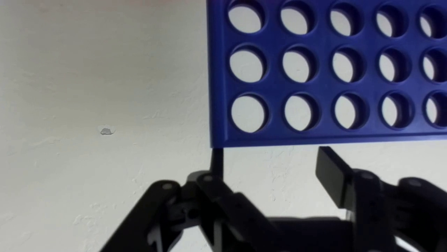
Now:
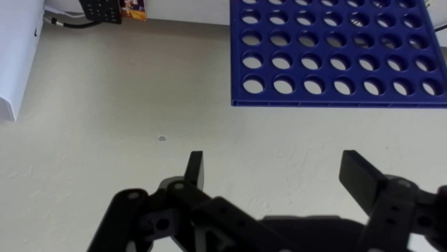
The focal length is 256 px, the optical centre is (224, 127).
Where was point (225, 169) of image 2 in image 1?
[196, 167]
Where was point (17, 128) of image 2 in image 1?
out of view
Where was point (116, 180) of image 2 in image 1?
[45, 197]
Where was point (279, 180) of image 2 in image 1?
[263, 174]
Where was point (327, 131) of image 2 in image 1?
hidden
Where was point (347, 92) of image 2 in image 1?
[394, 116]
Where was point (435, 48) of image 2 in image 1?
out of view
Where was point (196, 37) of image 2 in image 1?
out of view
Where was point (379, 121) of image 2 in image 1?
hidden
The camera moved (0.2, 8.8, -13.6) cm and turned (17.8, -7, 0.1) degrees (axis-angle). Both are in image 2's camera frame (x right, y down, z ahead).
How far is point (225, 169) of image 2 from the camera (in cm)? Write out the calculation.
Match in image 1: (196, 167)
Lens distortion: small
Without the rotation = (196, 167) rotated by (-17.8, 7, -0.1) degrees = (227, 255)
Parallax in y = 255 - 169 = 86 px
Pixels from centre = 255 - 127 = 128 px
Depth = (focal length × move down - pixels from centre × move ahead) / parallax = (256 × 8.8 - 128 × (-13.6)) / 86 = (2252.8 - (-1740.8)) / 86 = 3993.6 / 86 = 46.4 cm
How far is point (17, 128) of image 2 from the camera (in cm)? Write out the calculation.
Match in image 1: out of view, so can't triangulate
Estimated depth ≈ 43.1 cm
